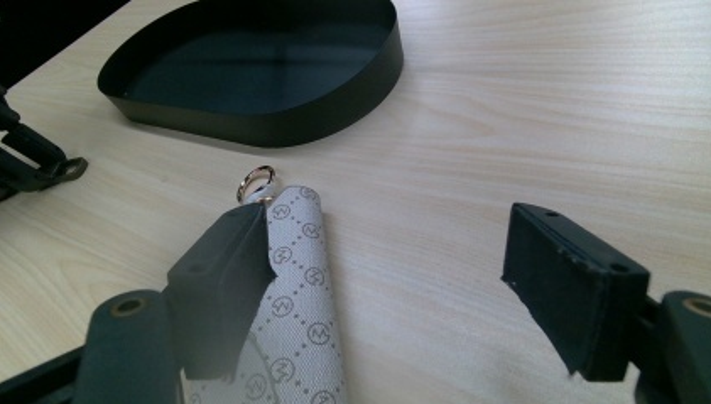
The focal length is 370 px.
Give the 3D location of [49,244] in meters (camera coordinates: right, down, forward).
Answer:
(-0.213, 0.029, 0.253)

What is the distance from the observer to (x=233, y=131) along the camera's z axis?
0.817ft

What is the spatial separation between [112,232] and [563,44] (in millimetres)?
316

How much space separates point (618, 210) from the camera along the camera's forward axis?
6.21 inches

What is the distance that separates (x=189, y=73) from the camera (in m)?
0.35

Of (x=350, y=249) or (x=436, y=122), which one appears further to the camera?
(x=436, y=122)

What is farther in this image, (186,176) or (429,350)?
(186,176)

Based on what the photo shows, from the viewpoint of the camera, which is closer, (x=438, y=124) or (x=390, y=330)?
(x=390, y=330)

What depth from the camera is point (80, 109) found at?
37.6 cm

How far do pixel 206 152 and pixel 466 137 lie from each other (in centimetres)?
18.1

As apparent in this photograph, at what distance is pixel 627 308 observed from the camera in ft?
0.21

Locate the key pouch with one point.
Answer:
(296, 296)

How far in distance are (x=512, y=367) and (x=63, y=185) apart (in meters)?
0.34

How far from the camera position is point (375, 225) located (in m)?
0.19

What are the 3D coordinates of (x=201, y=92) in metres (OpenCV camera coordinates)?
(-0.135, -0.097, 0.322)

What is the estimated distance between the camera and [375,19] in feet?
0.97

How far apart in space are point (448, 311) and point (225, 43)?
13.44 inches

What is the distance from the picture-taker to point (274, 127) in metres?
0.23
